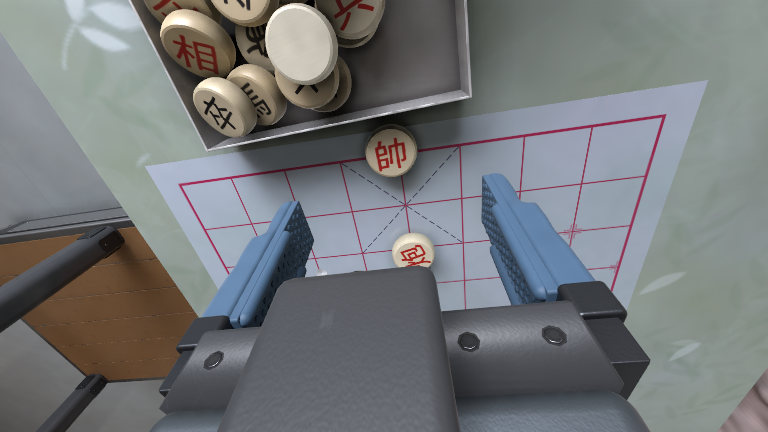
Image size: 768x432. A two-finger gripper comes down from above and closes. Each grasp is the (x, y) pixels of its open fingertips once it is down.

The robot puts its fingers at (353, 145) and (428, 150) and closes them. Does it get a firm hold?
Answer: Yes

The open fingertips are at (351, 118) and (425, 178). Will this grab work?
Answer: No

